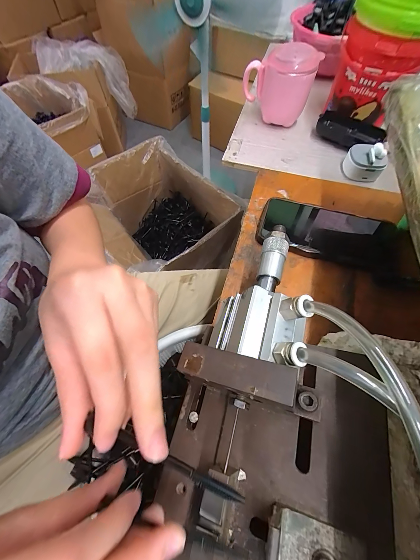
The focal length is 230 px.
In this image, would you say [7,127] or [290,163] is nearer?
[7,127]

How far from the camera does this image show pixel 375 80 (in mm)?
345

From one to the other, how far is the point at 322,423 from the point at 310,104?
578mm

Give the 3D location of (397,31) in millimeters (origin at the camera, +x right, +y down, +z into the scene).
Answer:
(239, -318, 298)

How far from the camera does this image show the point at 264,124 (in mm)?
432

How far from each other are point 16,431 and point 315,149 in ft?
1.896

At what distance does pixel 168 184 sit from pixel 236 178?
578 millimetres

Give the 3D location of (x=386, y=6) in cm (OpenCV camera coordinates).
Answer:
(22.2, -34.4, 29.4)

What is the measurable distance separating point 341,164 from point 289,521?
0.434 metres

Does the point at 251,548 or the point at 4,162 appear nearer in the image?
the point at 251,548

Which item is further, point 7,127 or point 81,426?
point 7,127

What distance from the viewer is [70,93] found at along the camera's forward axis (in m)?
1.038

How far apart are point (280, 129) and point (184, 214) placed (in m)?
0.590

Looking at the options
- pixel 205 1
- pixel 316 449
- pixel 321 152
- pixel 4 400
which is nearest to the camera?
pixel 316 449

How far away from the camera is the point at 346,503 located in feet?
0.474

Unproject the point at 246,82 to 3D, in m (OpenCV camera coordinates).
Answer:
(0.061, -0.334, 0.396)

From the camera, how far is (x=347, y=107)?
15.43 inches

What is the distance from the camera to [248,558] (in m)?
0.143

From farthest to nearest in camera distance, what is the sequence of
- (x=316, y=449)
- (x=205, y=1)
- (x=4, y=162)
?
(x=205, y=1) → (x=4, y=162) → (x=316, y=449)

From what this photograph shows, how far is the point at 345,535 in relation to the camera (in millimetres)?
133

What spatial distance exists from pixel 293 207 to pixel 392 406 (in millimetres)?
273

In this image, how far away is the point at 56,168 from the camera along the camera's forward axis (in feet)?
0.761

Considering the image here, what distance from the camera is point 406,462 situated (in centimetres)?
15.6
